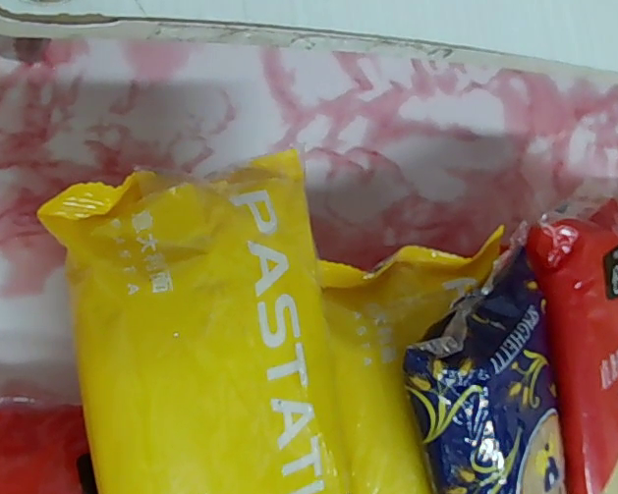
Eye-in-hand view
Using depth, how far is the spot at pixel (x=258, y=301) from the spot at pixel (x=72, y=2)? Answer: Approximately 9.9 centimeters.
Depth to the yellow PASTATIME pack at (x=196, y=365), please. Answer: Estimated at 17.2 centimeters.
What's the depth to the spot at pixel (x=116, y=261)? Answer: 16.5 centimeters.
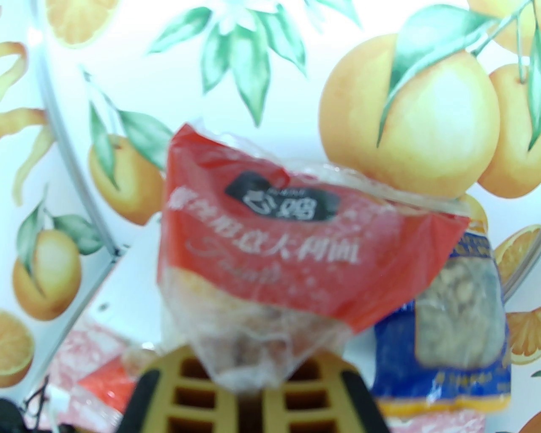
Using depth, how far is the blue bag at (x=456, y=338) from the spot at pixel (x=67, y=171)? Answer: Approximately 87.8 centimeters.
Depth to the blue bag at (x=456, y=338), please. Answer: Estimated at 17.3 centimeters.
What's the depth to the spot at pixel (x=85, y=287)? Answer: 75.6 centimeters.
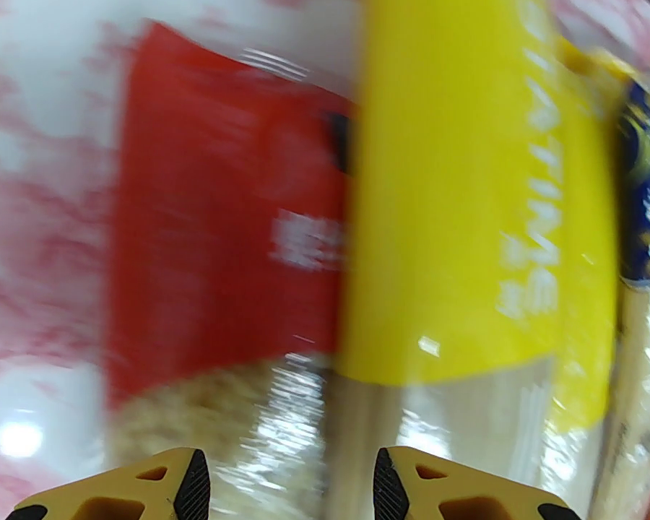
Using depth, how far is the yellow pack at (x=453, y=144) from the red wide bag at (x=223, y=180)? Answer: Approximately 5.8 centimeters.
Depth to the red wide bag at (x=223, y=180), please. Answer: Estimated at 11.8 centimeters.
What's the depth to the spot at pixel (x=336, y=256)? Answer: 12.6 centimeters.
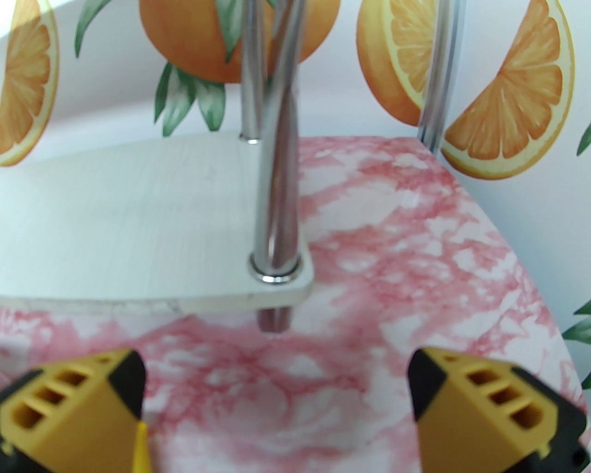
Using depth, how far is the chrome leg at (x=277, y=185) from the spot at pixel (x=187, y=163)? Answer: Approximately 15.2 centimeters.
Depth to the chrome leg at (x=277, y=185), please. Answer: Estimated at 12.7 centimeters.
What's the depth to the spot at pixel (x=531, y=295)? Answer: 21.6 centimeters.
